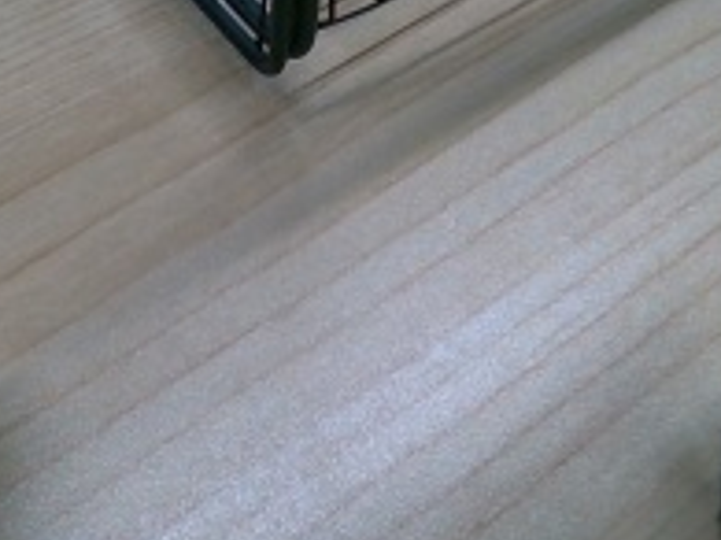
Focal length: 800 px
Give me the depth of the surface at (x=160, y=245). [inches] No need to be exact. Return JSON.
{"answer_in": 4}

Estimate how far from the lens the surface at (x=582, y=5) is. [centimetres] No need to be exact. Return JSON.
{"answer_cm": 14}

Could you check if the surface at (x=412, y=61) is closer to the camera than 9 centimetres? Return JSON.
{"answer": false}

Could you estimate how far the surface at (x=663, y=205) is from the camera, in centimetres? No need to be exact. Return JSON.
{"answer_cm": 12}

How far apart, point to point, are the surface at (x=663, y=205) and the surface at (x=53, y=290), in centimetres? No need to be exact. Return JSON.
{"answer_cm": 9}

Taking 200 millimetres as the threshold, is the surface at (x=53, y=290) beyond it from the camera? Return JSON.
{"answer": false}

